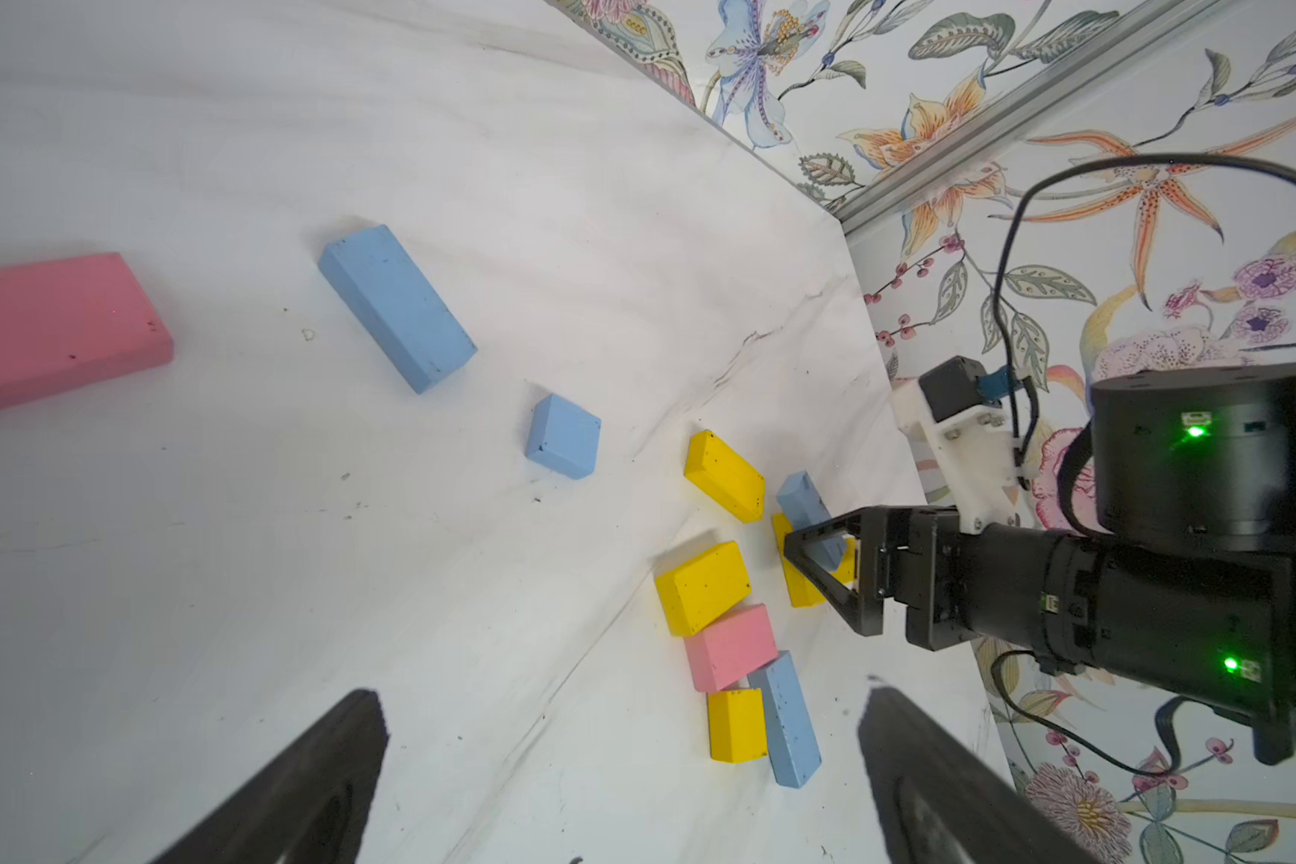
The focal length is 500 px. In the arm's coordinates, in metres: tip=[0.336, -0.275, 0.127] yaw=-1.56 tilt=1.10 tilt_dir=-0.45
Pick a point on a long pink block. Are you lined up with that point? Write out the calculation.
Long pink block: pixel (63, 324)
Where the gripper would land if lowered vertically: (407, 710)
Error right in the image ≈ -0.113 m
Error up in the image ≈ 0.087 m
Image right, in the arm's axes = (cos(yaw), sin(yaw)) = (cos(-1.56), sin(-1.56)) = (0.011, -1.000)
Image up, in the arm's axes = (-sin(yaw), cos(yaw)) = (1.000, 0.011)
Move = error right * image right + error up * image up = -0.113 * (0.011, -1.000) + 0.087 * (1.000, 0.011) = (0.086, 0.114) m
New position = tip + move = (0.336, -0.275) + (0.086, 0.114) = (0.422, -0.161) m
Length of the move = sqrt(0.086^2 + 0.114^2) = 0.143 m
Lined up (within 0.02 m)? 0.143 >= 0.02, so no
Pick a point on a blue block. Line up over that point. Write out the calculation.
Blue block: pixel (366, 265)
Where the gripper would land if lowered vertically: (407, 710)
Error right in the image ≈ -0.048 m
Error up in the image ≈ 0.146 m
Image right, in the arm's axes = (cos(yaw), sin(yaw)) = (cos(-1.56), sin(-1.56)) = (0.011, -1.000)
Image up, in the arm's axes = (-sin(yaw), cos(yaw)) = (1.000, 0.011)
Move = error right * image right + error up * image up = -0.048 * (0.011, -1.000) + 0.146 * (1.000, 0.011) = (0.145, 0.050) m
New position = tip + move = (0.336, -0.275) + (0.145, 0.050) = (0.481, -0.225) m
Length of the move = sqrt(0.145^2 + 0.050^2) = 0.153 m
Lined up already (within 0.02 m)? 0.153 >= 0.02, so no
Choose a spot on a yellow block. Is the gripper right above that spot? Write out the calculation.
Yellow block: pixel (719, 470)
Where the gripper would land if lowered vertically: (407, 710)
Error right in the image ≈ 0.160 m
Error up in the image ≈ 0.120 m
Image right, in the arm's axes = (cos(yaw), sin(yaw)) = (cos(-1.56), sin(-1.56)) = (0.011, -1.000)
Image up, in the arm's axes = (-sin(yaw), cos(yaw)) = (1.000, 0.011)
Move = error right * image right + error up * image up = 0.160 * (0.011, -1.000) + 0.120 * (1.000, 0.011) = (0.122, -0.159) m
New position = tip + move = (0.336, -0.275) + (0.122, -0.159) = (0.458, -0.434) m
Length of the move = sqrt(0.122^2 + (-0.159)^2) = 0.200 m
Lined up (within 0.02 m)? 0.200 >= 0.02, so no
